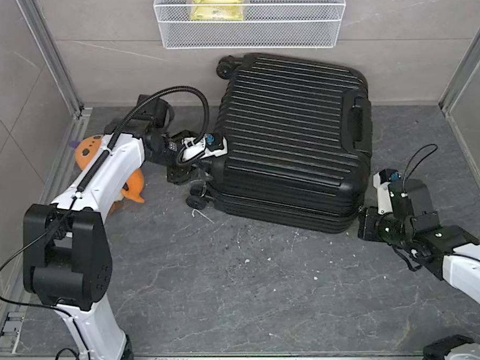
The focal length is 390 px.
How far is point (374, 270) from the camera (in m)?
0.90
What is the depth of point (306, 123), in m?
0.92
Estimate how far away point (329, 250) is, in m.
0.93
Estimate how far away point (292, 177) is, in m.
0.82
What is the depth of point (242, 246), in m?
0.93
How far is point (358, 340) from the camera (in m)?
0.80
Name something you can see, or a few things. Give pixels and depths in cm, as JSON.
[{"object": "black hard-shell suitcase", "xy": [295, 136], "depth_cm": 88.6}]
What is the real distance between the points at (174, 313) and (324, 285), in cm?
33.9
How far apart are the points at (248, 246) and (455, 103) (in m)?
0.82
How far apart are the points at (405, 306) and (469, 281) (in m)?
0.34
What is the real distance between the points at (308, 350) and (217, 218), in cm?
35.8
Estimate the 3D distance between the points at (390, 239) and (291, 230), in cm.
27.8
